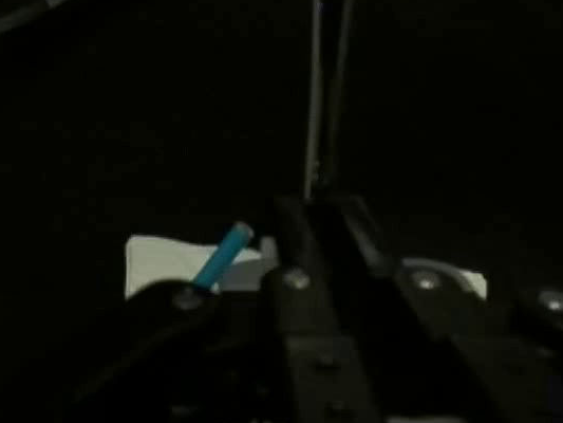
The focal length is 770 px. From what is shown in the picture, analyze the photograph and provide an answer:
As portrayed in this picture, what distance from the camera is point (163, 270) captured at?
361 mm

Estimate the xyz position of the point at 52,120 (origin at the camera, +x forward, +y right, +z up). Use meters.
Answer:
(0.366, -0.112, 0.045)

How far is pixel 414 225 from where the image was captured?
13.54 inches

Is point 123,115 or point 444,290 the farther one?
point 123,115

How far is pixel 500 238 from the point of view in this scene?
0.34 m

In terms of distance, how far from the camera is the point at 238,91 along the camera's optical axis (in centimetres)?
34.6

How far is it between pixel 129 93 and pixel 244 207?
0.08 meters

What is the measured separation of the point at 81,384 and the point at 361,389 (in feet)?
0.12

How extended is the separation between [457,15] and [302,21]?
0.06 m

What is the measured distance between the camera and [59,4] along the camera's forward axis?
0.35 metres

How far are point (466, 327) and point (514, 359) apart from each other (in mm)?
13

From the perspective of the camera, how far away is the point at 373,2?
33.0 cm

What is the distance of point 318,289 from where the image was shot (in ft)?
0.42

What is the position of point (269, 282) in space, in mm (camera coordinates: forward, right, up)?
(128, -2, -12)

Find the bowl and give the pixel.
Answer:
[248, 275]

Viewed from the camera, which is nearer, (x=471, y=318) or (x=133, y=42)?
(x=471, y=318)

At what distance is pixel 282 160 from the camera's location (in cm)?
34.8

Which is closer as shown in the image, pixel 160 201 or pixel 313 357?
pixel 313 357
